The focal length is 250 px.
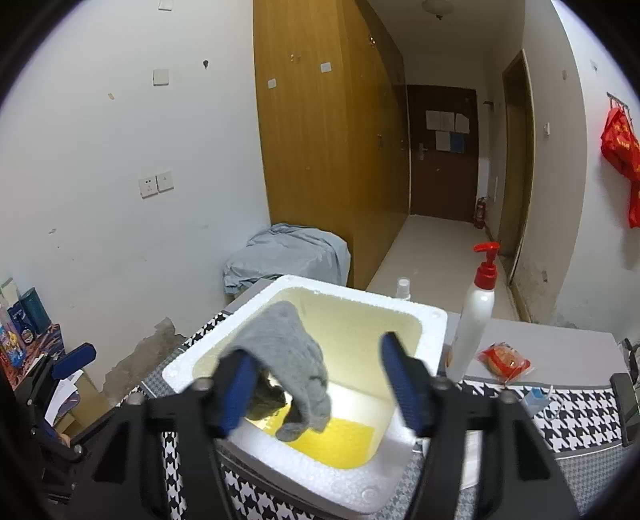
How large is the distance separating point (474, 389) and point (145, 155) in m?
1.254

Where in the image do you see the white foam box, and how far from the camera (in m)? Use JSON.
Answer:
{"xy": [304, 472], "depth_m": 0.090}

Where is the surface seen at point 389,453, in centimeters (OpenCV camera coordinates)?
(3.5, 9.2, 9.5)

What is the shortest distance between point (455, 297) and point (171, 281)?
6.100ft

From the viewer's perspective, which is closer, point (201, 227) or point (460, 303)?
point (201, 227)

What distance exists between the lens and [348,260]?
4.616 feet

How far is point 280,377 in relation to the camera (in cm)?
11.0

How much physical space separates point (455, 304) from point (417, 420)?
1.804m

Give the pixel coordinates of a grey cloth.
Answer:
(288, 352)

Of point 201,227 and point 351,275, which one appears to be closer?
point 201,227

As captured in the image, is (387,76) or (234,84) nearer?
(234,84)

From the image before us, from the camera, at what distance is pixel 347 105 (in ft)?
3.460

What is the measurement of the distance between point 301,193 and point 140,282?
3.312 ft

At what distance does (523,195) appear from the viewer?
174.8cm

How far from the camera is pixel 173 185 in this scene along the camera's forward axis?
36.22 inches

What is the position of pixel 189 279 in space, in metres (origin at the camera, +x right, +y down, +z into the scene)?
(-0.657, 0.036, 1.099)

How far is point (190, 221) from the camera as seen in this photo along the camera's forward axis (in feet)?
3.453

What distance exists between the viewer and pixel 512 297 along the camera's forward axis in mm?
1532

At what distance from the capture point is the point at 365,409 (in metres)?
0.255
